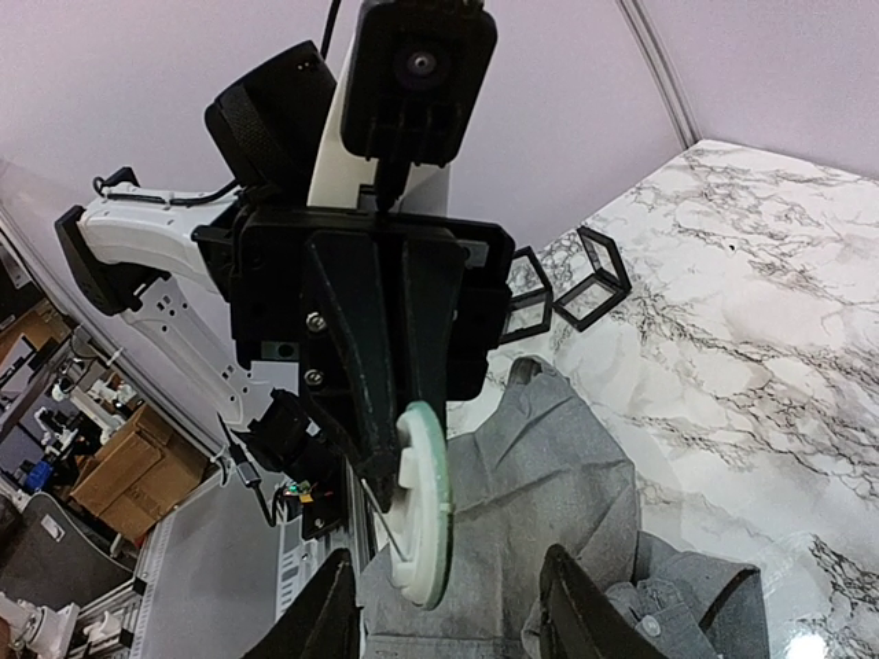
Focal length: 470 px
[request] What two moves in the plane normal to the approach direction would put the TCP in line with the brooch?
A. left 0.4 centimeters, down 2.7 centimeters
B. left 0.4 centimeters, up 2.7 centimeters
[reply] B.
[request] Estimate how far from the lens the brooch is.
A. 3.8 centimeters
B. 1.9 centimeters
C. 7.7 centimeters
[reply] C.
